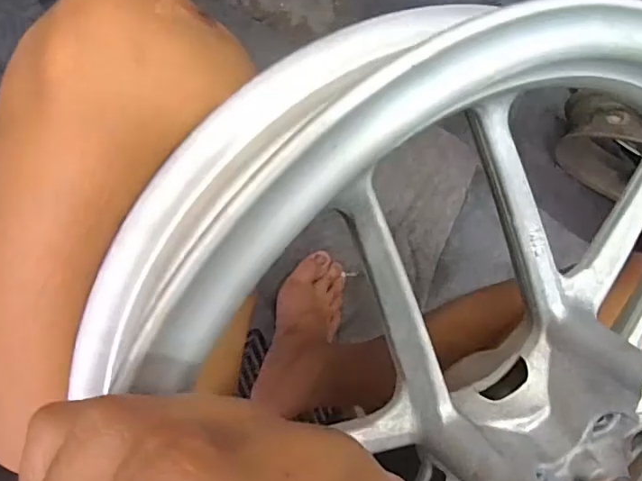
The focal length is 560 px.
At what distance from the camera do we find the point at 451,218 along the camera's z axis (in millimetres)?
789

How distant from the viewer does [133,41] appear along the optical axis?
16.1cm

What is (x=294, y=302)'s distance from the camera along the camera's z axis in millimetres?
700

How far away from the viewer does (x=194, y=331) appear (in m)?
0.11

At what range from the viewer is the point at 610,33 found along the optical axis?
5.26 inches

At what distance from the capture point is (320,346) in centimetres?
71.5

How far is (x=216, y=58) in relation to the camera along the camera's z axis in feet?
0.60
